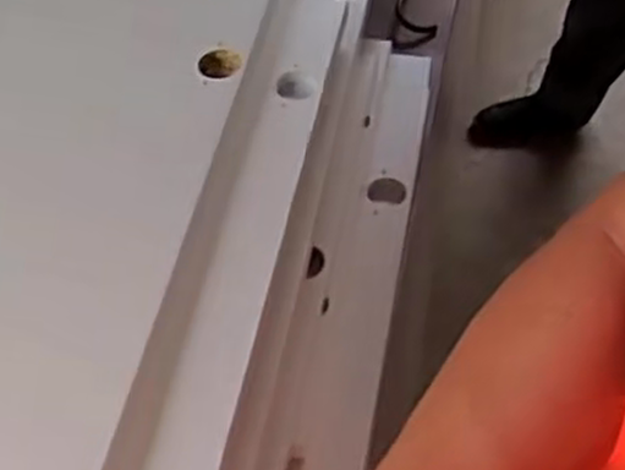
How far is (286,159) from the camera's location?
2.444 feet

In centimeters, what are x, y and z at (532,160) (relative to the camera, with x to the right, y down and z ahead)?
(47.3, -16.0, 203.7)

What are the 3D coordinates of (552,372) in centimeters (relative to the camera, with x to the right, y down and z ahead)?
(10.9, 6.2, 43.8)

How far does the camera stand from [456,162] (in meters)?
1.935

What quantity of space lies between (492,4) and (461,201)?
54.6 cm

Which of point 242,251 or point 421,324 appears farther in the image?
point 421,324

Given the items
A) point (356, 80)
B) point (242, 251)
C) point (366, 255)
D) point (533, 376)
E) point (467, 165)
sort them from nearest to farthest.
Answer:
point (533, 376)
point (242, 251)
point (366, 255)
point (356, 80)
point (467, 165)

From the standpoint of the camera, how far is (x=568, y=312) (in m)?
0.439

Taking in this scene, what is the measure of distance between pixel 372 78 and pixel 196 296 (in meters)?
0.343

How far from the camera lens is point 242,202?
2.350 feet

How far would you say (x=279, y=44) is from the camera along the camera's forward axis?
0.806m

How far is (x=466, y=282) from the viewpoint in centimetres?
202.1

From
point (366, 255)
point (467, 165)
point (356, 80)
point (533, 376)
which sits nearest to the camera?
point (533, 376)

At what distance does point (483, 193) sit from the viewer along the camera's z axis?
1970 mm

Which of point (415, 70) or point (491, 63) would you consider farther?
point (491, 63)

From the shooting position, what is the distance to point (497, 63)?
2.203 m

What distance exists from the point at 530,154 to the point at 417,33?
0.994 metres

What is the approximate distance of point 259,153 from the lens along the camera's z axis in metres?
0.744

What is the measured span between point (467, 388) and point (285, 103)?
0.388 metres

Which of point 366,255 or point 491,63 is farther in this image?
point 491,63

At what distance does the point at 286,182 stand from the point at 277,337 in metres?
0.118

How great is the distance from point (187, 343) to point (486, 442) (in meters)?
0.277

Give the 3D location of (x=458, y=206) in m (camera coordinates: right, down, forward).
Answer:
(0.297, -0.059, 1.942)
